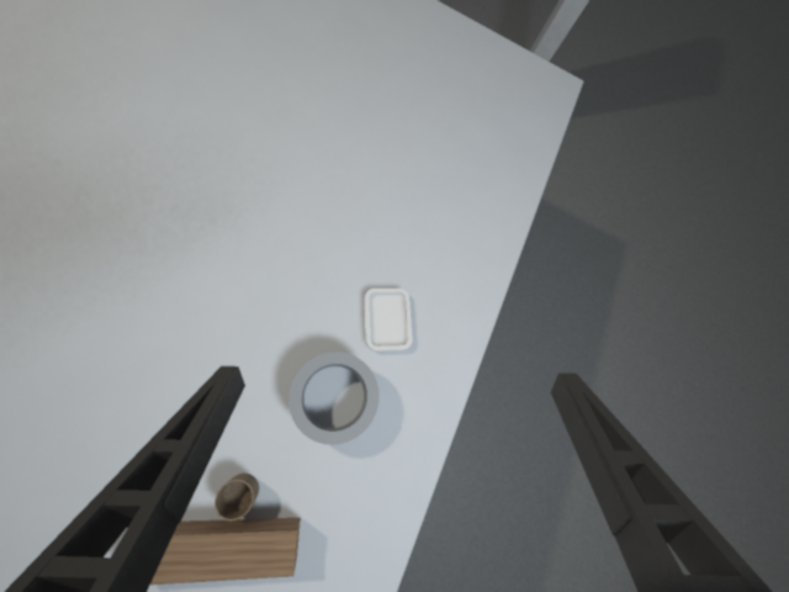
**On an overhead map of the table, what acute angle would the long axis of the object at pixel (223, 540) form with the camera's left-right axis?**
About 1°.

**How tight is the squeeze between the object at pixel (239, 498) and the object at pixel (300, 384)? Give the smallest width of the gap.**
About 7.4 centimetres.

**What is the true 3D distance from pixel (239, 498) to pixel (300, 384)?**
About 14.4 centimetres.

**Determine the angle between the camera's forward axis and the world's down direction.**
About 19°.

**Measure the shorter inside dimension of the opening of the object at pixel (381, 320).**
About 5.2 centimetres.

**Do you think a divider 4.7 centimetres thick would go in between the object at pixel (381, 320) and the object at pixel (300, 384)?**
No.

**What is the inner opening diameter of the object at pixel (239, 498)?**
About 3.6 centimetres.

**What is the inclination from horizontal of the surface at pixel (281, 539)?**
About 0°.

